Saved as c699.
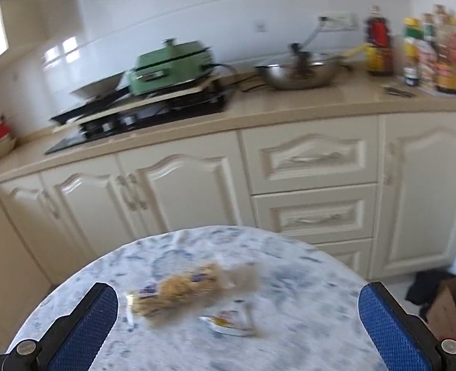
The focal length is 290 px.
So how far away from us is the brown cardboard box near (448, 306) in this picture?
Around 69.4 centimetres
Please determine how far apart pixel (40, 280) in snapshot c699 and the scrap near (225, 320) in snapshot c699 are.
Around 143.0 centimetres
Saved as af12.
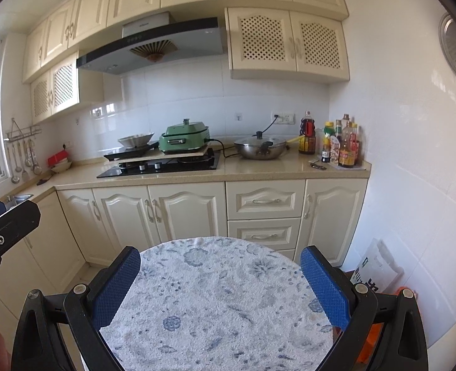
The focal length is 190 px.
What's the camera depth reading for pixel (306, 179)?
Around 88.7 centimetres
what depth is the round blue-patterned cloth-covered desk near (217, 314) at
Around 33.0 centimetres
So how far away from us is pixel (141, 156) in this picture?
Around 100.8 centimetres
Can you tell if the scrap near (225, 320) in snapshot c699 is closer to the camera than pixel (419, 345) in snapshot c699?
No
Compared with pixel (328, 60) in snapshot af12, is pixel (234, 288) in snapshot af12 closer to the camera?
Yes
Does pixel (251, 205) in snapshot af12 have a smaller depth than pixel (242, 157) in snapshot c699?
No
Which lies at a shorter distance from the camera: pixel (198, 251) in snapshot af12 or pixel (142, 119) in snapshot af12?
Pixel (198, 251) in snapshot af12
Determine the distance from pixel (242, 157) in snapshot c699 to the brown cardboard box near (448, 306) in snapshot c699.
Around 83.3 centimetres
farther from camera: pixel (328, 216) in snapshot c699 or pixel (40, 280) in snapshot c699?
Pixel (40, 280) in snapshot c699
